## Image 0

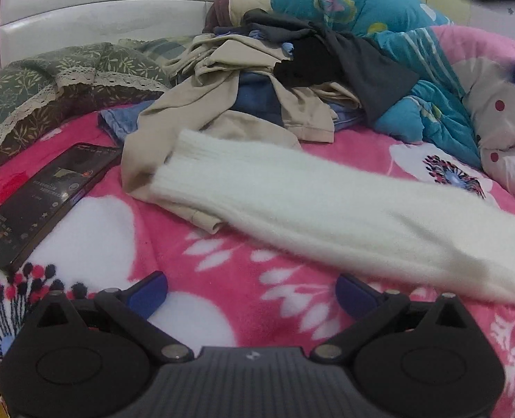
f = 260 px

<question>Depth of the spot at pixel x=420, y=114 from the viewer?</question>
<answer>About 0.392 metres.</answer>
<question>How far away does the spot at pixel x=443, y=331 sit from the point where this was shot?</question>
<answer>Looks like 0.055 metres.</answer>
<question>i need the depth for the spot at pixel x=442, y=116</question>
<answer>It's 0.376 metres away.</answer>
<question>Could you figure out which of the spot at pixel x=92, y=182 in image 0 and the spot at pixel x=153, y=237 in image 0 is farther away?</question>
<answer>The more distant is the spot at pixel x=92, y=182 in image 0.</answer>
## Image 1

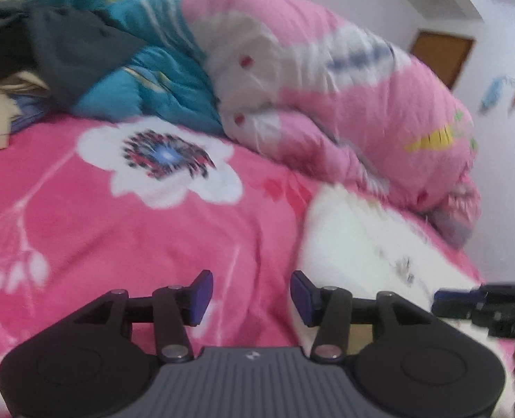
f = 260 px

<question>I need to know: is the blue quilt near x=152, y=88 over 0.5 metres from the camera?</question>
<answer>nope</answer>
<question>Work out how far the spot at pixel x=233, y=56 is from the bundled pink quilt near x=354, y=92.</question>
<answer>Somewhere around 0.259 metres.</answer>
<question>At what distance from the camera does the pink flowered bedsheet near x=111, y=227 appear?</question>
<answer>The camera is 0.170 metres from the pink flowered bedsheet near x=111, y=227.</answer>
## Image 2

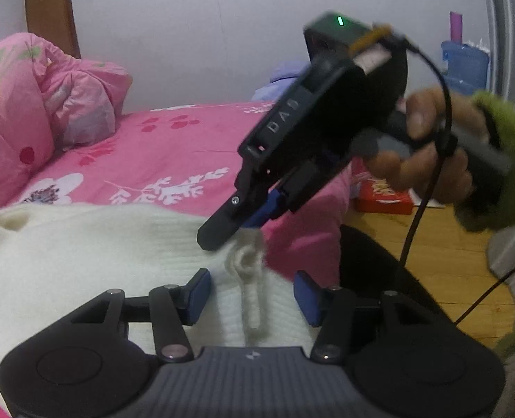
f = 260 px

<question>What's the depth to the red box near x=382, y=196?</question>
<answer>Depth: 0.991 metres.</answer>
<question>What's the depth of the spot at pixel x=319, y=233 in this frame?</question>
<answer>About 0.220 metres.</answer>
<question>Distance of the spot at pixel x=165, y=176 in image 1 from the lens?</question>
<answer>0.262 metres or so.</answer>
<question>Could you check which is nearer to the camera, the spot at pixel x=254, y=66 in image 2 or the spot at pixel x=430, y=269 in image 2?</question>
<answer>That's the spot at pixel x=430, y=269 in image 2.</answer>
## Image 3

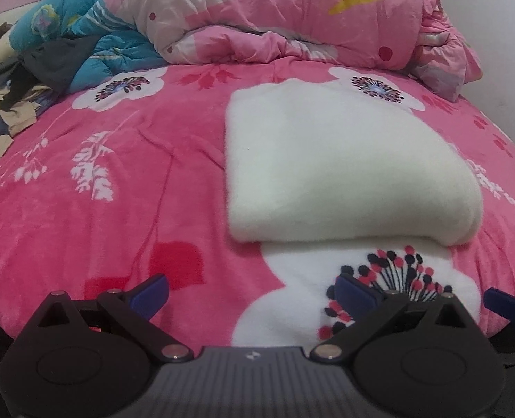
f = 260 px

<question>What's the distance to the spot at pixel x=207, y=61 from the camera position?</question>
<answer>The camera is 0.543 metres from the spot at pixel x=207, y=61.</answer>
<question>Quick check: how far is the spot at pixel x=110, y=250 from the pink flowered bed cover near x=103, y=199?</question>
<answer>Around 0.067 metres.</answer>
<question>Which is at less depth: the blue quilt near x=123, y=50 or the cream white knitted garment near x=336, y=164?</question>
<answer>The nearer one is the cream white knitted garment.</answer>
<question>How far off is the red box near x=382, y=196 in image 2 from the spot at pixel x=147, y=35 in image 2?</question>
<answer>They're about 1.547 metres apart.</answer>
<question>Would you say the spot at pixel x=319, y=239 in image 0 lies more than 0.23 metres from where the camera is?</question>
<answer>nope</answer>
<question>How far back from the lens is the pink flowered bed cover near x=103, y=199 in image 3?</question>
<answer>Roughly 0.229 metres.</answer>
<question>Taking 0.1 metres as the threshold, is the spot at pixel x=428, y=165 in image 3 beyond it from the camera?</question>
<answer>yep</answer>
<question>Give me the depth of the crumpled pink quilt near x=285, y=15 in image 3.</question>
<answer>0.520 metres or so.</answer>
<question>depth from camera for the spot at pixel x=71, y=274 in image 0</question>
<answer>The camera is 0.131 metres from the spot at pixel x=71, y=274 in image 0.</answer>
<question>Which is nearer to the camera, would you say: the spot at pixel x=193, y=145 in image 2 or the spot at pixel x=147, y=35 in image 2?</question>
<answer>Going with the spot at pixel x=193, y=145 in image 2.</answer>
